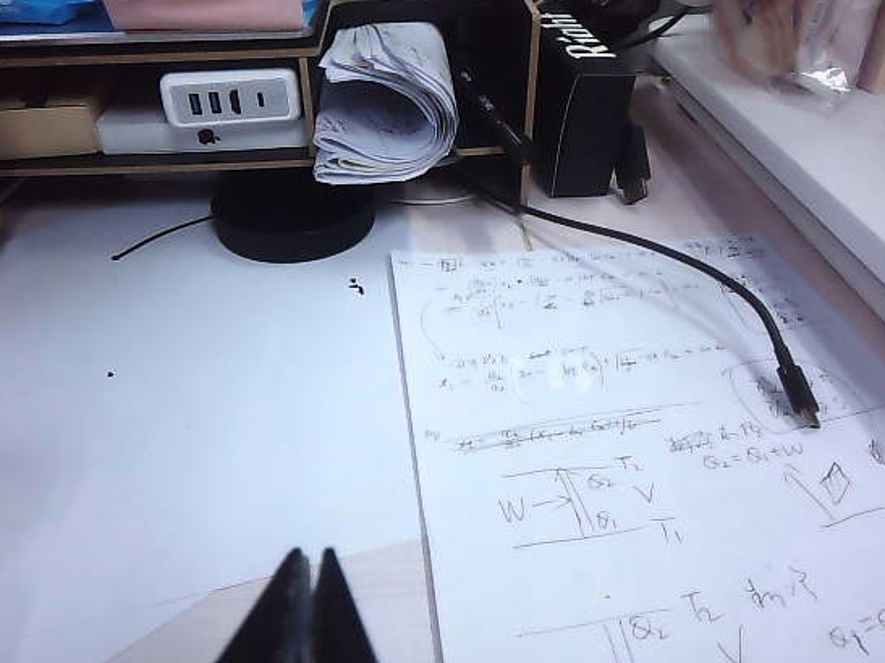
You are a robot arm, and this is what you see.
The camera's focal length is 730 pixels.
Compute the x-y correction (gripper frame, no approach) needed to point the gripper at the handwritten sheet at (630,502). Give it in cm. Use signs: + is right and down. (9.5, 13.1)
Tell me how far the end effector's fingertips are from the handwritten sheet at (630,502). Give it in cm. 20.5
